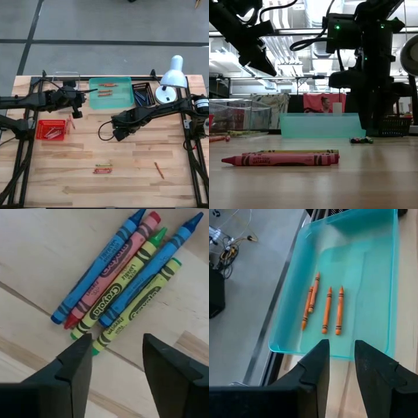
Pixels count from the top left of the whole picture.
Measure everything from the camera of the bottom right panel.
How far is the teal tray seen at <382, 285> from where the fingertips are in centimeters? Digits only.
22.7
